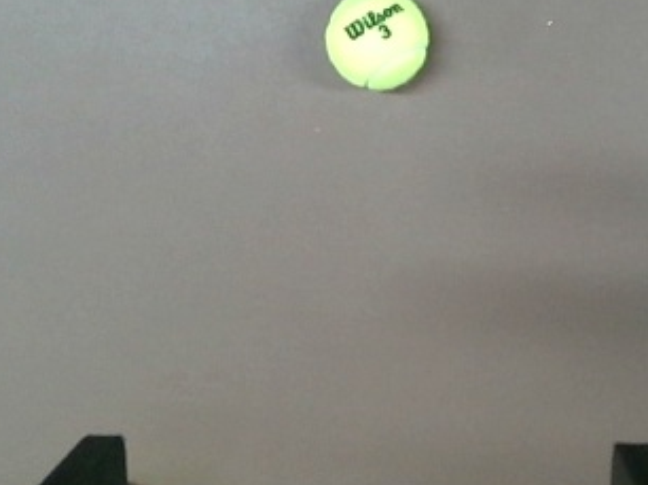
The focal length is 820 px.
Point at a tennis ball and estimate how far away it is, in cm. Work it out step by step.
Pixel: (375, 41)
Edges: (325, 40), (430, 40)
Apparent span = 430 - 325 = 105 px
Physical span ≈ 6.9 cm
Distance from the camera = focal length × physical span / apparent span = 820 × 6.9 / 105 = 53.9 cm
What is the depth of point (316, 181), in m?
0.602
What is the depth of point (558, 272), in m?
0.611
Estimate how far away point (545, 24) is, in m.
0.587
